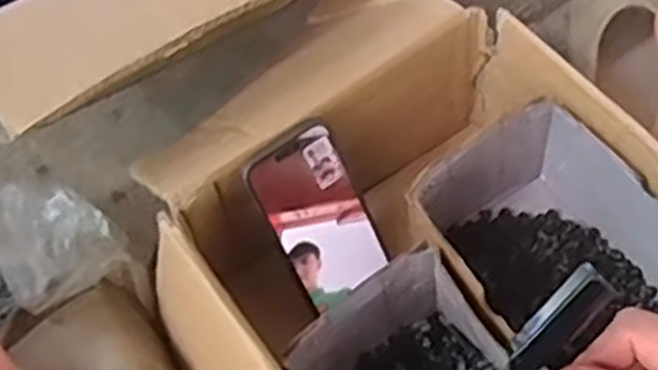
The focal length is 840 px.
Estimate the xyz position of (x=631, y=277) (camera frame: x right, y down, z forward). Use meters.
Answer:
(0.230, 0.070, 0.618)

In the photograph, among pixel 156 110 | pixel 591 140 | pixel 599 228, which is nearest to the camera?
pixel 591 140

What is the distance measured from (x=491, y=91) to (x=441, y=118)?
0.048 metres

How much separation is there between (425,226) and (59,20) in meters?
0.298

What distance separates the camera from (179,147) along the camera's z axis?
64.2cm

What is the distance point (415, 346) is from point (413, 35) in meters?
0.230

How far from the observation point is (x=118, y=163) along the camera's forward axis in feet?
2.424

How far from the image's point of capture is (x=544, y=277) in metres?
0.631

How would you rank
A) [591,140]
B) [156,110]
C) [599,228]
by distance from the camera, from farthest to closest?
[156,110], [599,228], [591,140]

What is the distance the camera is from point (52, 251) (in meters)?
0.602

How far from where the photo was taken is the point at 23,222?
60.8 cm

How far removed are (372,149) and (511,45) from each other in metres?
0.134

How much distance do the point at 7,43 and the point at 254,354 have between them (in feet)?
0.962

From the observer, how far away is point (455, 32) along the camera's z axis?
62.6 cm

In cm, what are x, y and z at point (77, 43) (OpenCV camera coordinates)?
(-17.5, -9.9, 60.2)

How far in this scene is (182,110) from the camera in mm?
763

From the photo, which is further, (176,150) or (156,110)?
(156,110)

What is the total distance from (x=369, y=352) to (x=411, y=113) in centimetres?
18.7

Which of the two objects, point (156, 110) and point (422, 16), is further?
point (156, 110)

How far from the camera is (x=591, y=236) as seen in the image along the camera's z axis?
0.638 metres

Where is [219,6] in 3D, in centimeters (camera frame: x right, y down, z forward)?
(-7.6, -12.6, 59.9)

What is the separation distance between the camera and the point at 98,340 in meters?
0.564

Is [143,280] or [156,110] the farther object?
[156,110]
